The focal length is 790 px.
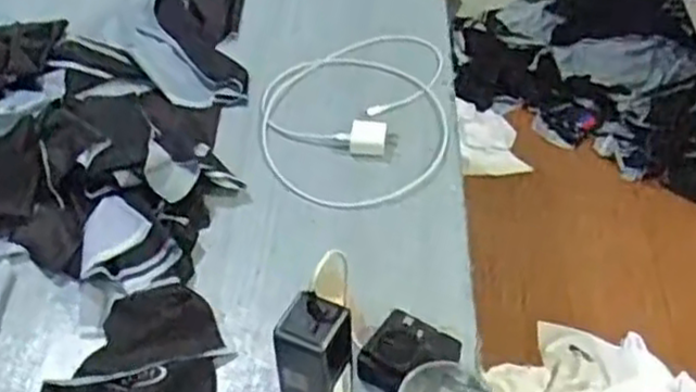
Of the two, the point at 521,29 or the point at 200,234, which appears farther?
the point at 521,29

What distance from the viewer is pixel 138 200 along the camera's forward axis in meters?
0.876

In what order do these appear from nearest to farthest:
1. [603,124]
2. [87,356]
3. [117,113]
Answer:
[87,356], [117,113], [603,124]

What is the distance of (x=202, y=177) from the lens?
924 millimetres

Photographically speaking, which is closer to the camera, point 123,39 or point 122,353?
point 122,353

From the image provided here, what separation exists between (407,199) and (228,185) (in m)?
0.212

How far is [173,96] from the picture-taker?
107.1 cm

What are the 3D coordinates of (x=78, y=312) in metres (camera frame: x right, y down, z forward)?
(-0.276, 0.119, 0.813)

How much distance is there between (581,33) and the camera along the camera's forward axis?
2232 millimetres

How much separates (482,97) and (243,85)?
49.87 inches

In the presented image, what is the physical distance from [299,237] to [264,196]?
0.073 meters

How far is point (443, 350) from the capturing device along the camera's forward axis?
2.449ft

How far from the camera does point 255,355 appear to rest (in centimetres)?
77.5

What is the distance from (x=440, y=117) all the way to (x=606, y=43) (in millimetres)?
1304

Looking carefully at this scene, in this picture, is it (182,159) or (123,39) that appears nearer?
(182,159)

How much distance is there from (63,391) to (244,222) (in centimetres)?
28.0

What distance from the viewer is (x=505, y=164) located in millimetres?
2021

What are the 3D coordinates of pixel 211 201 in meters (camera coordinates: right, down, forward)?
(-0.159, 0.007, 0.924)

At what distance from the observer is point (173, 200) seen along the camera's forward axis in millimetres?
879

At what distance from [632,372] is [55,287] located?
1.113 meters

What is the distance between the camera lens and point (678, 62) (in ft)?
6.905

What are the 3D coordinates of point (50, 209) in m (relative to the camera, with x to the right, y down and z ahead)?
(-0.334, 0.015, 0.894)

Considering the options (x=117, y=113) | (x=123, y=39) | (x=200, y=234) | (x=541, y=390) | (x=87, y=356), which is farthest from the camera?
(x=541, y=390)
